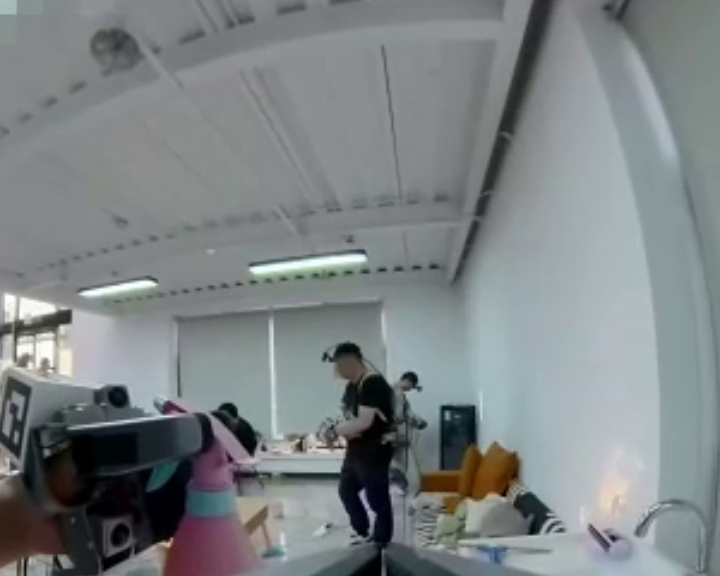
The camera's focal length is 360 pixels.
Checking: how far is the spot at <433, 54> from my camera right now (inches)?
65.1 inches.
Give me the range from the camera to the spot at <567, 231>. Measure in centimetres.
129.5 centimetres.
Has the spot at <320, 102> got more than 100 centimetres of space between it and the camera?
Yes.
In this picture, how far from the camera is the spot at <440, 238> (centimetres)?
369.6 centimetres.
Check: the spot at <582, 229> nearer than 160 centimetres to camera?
Yes.
